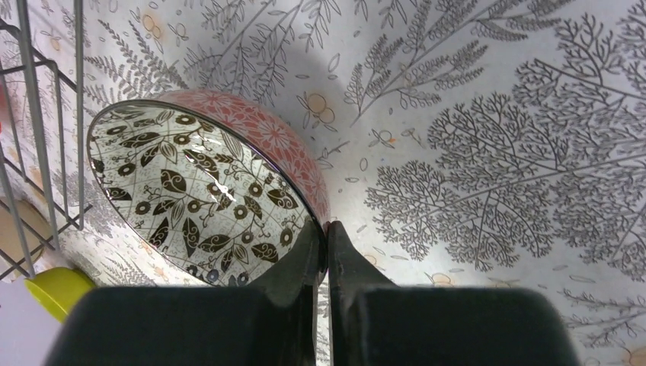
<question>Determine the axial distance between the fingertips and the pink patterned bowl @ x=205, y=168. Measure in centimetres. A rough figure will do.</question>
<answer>4 cm.</answer>
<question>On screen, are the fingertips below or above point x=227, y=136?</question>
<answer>Below.</answer>
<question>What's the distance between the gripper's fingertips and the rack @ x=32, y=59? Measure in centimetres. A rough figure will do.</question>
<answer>28 cm.</answer>
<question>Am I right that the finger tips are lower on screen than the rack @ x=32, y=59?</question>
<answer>Yes.</answer>
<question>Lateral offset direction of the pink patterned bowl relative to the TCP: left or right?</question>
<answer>Left.</answer>
